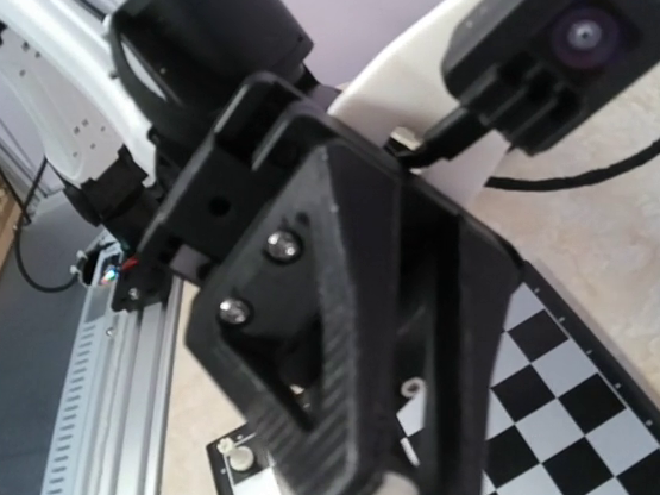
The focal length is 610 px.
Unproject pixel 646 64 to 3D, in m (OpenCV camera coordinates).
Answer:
(0.071, -0.041, 0.123)

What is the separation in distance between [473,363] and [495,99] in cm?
5.9

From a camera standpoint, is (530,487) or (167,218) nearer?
(167,218)

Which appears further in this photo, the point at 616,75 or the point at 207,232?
the point at 207,232

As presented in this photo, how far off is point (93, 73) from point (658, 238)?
401 mm

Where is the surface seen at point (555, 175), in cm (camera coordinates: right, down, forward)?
(19.7, -6.3, 50.9)

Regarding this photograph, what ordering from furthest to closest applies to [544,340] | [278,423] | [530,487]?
[544,340], [530,487], [278,423]

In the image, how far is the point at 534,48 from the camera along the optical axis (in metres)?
0.123

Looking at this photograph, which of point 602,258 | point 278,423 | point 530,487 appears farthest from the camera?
point 602,258

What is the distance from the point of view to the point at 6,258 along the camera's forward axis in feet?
2.682

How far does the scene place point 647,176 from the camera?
0.466 metres

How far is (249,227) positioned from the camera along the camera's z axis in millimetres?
148

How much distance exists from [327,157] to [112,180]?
49.9cm

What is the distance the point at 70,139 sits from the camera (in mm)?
502

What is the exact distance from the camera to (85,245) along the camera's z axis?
74.5 centimetres

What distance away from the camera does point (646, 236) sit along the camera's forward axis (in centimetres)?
43.2

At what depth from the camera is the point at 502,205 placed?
0.512 meters

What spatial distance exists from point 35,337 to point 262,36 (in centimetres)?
58.0

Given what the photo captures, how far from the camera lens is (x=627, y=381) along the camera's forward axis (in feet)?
1.153

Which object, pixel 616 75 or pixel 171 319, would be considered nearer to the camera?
pixel 616 75

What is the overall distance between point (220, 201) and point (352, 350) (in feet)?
0.218

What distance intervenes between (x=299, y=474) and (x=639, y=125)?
1.707ft

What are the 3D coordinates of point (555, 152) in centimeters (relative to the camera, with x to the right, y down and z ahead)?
(20.5, -8.6, 52.7)
